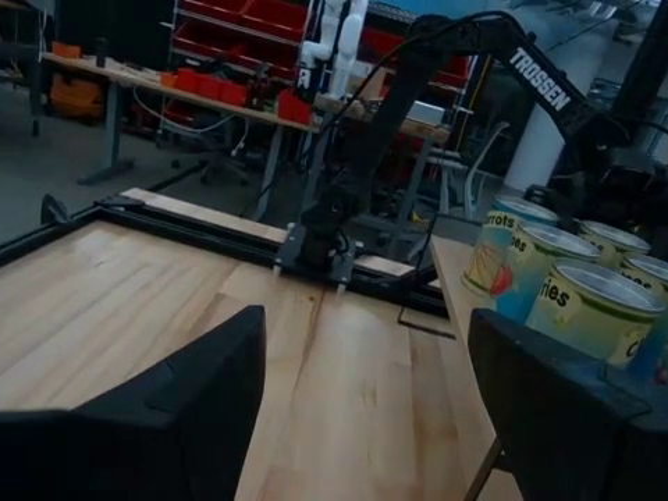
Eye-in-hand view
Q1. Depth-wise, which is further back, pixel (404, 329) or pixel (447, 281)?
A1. Pixel (404, 329).

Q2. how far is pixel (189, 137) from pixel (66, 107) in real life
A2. Approximately 1.46 meters.

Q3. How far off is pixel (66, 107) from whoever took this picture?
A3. Approximately 4.45 meters.

